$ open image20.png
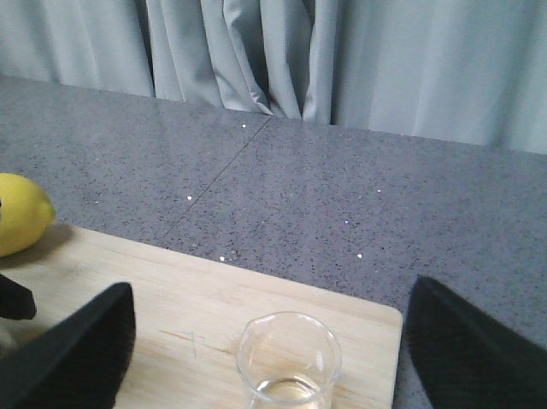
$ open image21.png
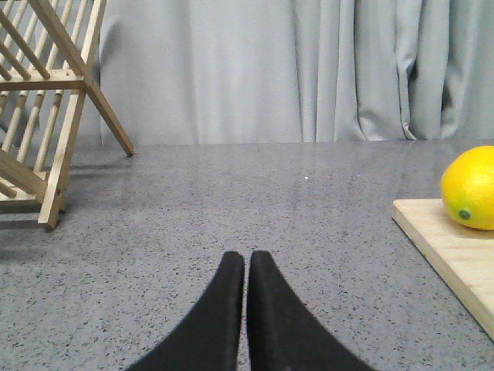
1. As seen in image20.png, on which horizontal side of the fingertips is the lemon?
Left.
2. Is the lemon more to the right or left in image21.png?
Right.
